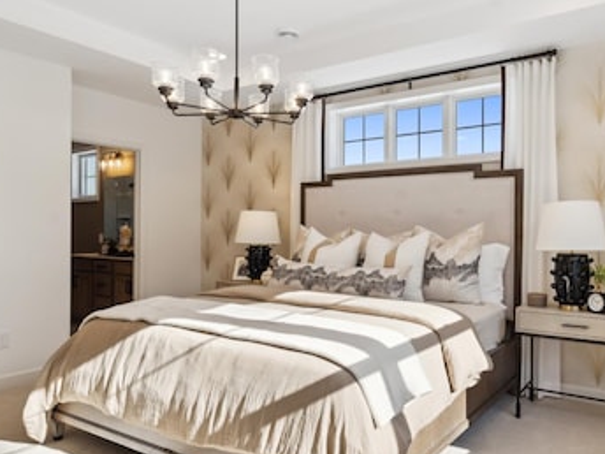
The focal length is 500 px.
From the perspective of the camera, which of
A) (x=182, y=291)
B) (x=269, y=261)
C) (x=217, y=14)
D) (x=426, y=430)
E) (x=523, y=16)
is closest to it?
(x=426, y=430)

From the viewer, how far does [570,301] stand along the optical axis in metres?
2.91

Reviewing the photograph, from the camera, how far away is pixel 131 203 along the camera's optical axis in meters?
6.73

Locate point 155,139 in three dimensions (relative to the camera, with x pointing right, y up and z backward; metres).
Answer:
(-1.45, 0.88, -5.38)

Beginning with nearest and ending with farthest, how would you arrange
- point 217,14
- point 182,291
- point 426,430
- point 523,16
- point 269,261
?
point 426,430 → point 523,16 → point 217,14 → point 269,261 → point 182,291

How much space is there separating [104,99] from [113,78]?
20.8 inches

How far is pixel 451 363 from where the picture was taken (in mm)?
2380

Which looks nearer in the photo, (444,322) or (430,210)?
(444,322)

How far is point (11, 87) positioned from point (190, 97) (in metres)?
1.44

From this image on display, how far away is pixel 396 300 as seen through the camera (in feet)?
10.3

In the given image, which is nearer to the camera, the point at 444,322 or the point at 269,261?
the point at 444,322

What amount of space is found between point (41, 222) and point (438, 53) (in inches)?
130

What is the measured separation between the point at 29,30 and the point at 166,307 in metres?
2.10

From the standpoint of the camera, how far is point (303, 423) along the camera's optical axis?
1.79 metres

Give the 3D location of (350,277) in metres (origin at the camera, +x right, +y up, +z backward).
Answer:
(0.35, -0.34, -3.40)

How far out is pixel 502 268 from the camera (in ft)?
10.9

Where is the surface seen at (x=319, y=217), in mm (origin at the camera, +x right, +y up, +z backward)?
(177, 86, -4614)

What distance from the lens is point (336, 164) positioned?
4678 millimetres

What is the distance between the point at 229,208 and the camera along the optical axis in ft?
18.3

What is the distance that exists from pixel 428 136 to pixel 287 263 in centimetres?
157

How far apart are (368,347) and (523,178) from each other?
2085 mm

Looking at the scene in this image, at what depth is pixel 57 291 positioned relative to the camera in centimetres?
433

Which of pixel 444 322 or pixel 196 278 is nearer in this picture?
pixel 444 322
